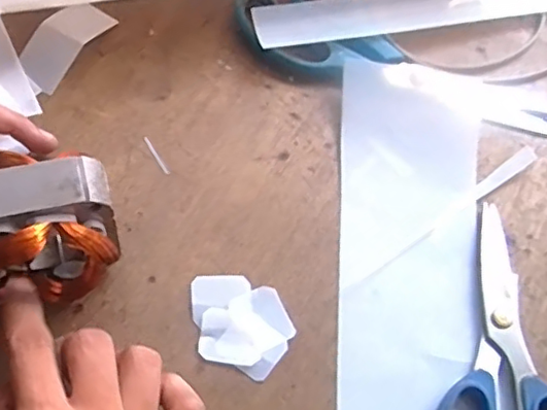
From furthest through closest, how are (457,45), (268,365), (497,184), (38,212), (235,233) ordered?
(457,45)
(497,184)
(235,233)
(268,365)
(38,212)

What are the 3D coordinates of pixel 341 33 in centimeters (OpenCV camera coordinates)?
(4.3, -11.2, 42.6)

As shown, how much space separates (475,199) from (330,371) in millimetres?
143

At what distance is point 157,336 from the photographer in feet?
1.084

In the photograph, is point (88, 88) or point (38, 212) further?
point (88, 88)

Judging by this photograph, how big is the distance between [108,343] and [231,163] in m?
0.150

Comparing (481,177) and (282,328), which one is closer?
(282,328)

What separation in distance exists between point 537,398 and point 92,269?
0.239 metres

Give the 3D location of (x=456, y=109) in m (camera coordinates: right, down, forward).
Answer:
(0.117, -0.061, 0.425)

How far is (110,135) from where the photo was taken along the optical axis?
0.384 m

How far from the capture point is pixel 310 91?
0.420m

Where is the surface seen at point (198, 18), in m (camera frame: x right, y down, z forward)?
(-0.053, -0.128, 0.434)

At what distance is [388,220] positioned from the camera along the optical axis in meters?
0.382

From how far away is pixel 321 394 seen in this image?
0.329m

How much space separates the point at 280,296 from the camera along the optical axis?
349 millimetres

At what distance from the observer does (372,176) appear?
0.395 m

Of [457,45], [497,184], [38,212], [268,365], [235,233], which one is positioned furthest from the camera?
[457,45]

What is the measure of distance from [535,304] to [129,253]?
9.15 inches

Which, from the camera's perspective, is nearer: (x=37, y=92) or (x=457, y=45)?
(x=37, y=92)

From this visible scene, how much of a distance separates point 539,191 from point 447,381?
14.3 centimetres

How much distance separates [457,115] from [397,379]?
0.180 metres

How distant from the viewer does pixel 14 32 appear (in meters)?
0.400

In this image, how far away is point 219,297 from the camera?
34.2cm
